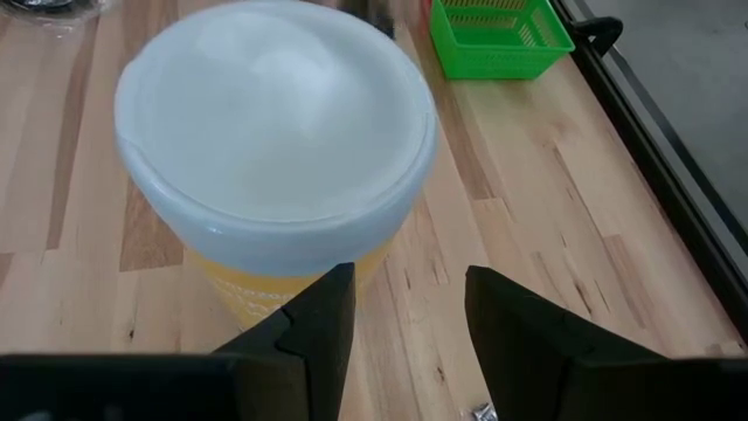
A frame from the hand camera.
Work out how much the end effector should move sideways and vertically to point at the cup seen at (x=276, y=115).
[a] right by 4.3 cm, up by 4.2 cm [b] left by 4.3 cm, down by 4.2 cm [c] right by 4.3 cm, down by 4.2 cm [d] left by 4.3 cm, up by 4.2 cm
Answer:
[d] left by 4.3 cm, up by 4.2 cm
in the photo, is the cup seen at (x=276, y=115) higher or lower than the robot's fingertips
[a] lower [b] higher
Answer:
[b] higher
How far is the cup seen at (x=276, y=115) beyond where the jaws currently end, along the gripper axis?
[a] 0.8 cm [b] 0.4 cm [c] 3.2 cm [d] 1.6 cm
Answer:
[c] 3.2 cm
